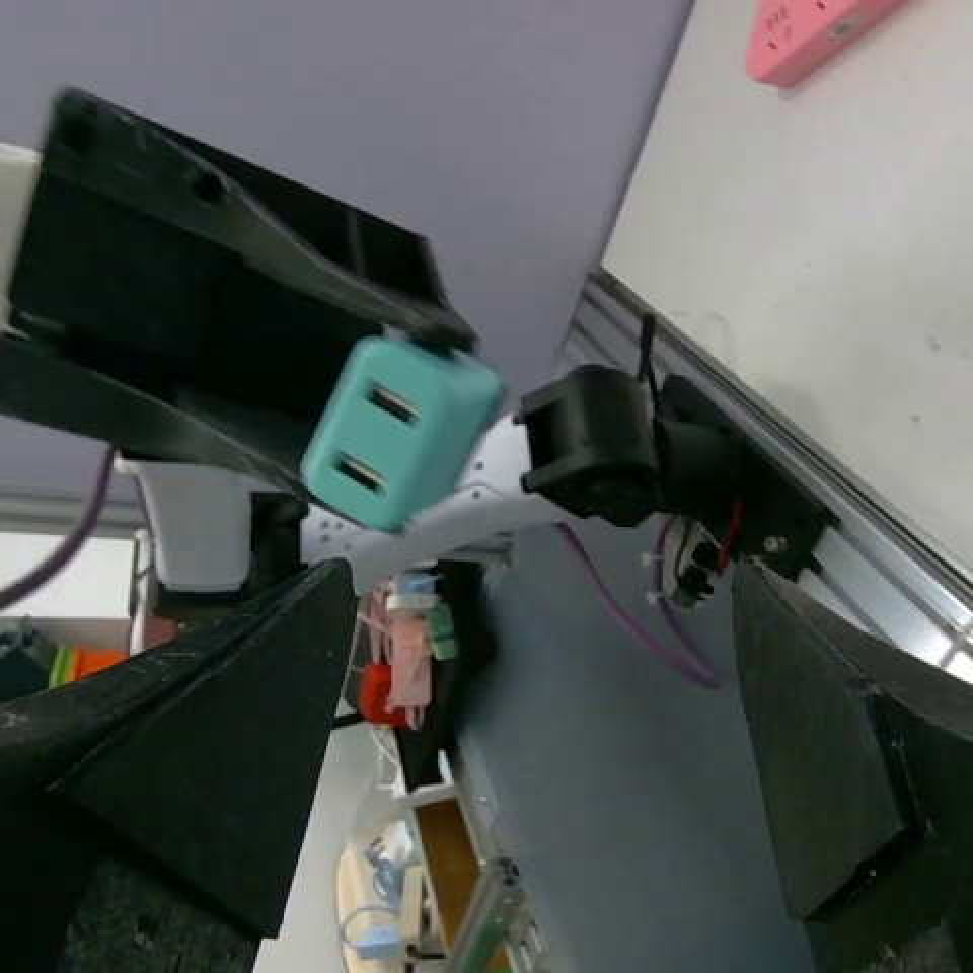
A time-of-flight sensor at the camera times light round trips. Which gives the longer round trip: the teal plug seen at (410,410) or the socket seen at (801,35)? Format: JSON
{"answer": "the socket"}
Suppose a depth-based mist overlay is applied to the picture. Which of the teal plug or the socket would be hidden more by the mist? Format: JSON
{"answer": "the socket"}
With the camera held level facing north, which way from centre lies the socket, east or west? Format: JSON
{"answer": "east"}
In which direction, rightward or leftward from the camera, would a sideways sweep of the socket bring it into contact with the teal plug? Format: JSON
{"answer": "leftward"}
